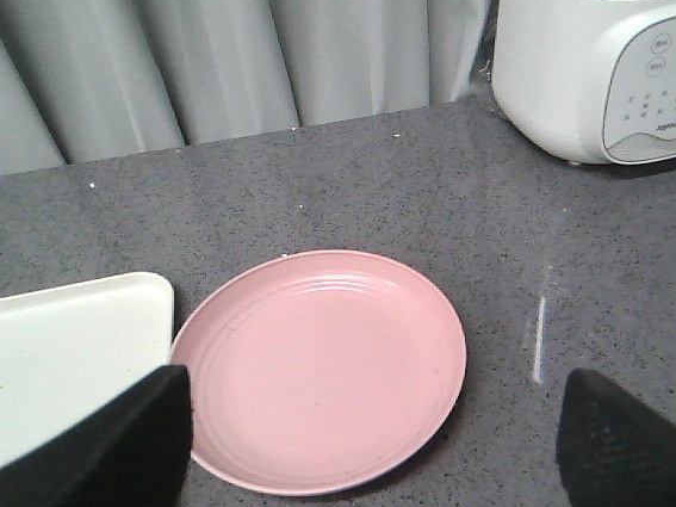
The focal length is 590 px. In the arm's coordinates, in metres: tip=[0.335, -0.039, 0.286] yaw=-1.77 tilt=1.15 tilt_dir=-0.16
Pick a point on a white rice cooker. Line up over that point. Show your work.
White rice cooker: at (621, 72)
Where the gripper would land: below the image
Gap right in the image ≈ 0.183 m
Gap up in the image ≈ 0.381 m
Image right, in the arm's axes = (cos(yaw), sin(yaw)) = (cos(-1.77), sin(-1.77)) = (-0.198, -0.980)
Image up, in the arm's axes = (-sin(yaw), cos(yaw)) = (0.980, -0.198)
Move = gap right * image right + gap up * image up = 0.183 * (-0.198, -0.980) + 0.381 * (0.980, -0.198) = (0.337, -0.255) m
Goal = tip + move = (0.335, -0.039) + (0.337, -0.255) = (0.672, -0.294) m
Distance to move = sqrt(0.337^2 + (-0.255)^2) = 0.423 m
Lined up to begin with (within 0.02 m)? 0.423 >= 0.02, so no
